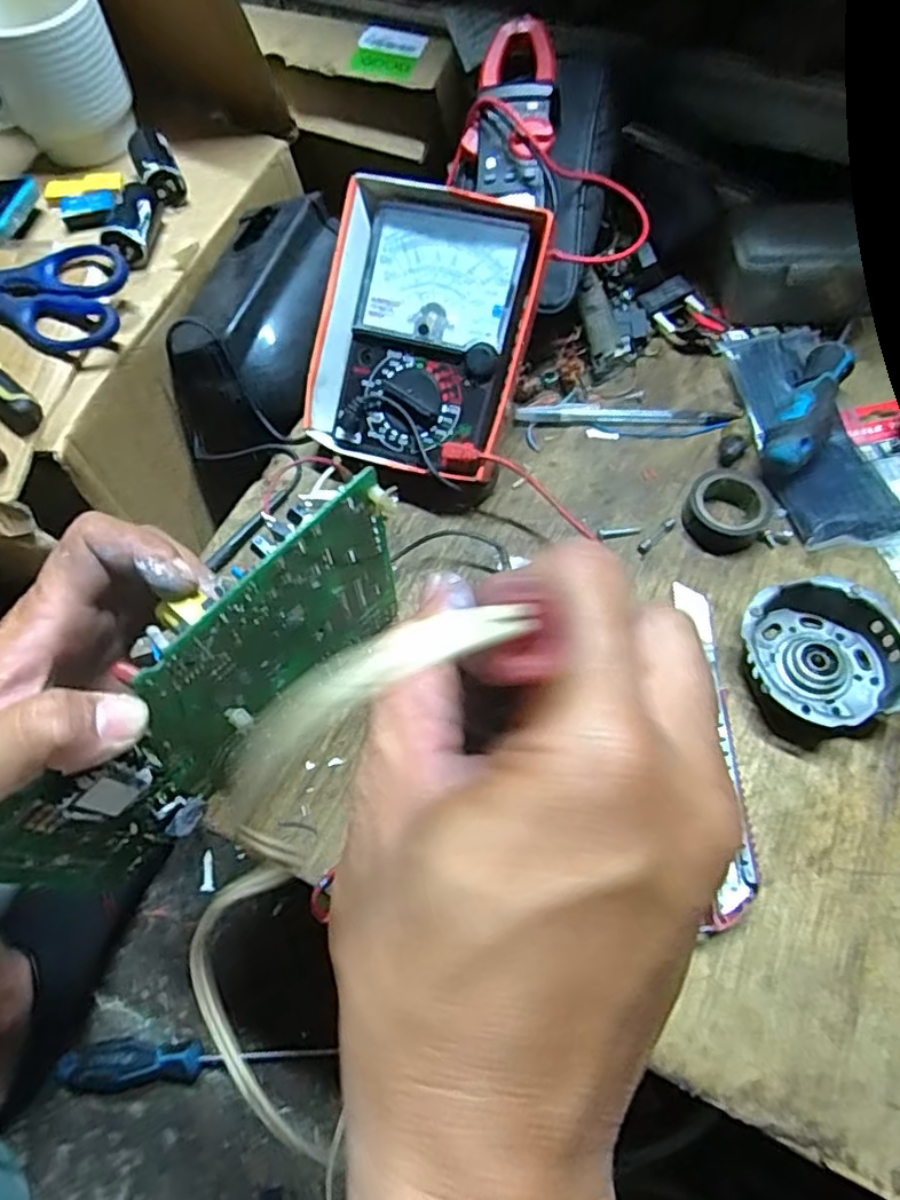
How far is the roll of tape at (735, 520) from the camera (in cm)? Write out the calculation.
Opposite edges: (681, 513), (774, 513)
True size parallel to the image plane ≈ 5.8 cm
Size in the image = 774 - 681 = 93 px
Focal length ≈ 690 px
Distance = focal length * true size / size in the image = 690 * 5.8 / 93 = 43.0 cm
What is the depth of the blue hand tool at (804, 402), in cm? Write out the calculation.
Opposite edges: (845, 344), (771, 479)
True size parallel to the image plane ≈ 10.0 cm
Size in the image = sqrt((845 - 771)^2 + (479 - 344)^2) = 154 px
Distance = focal length * true size / size in the image = 690 * 10.0 / 154 = 44.8 cm
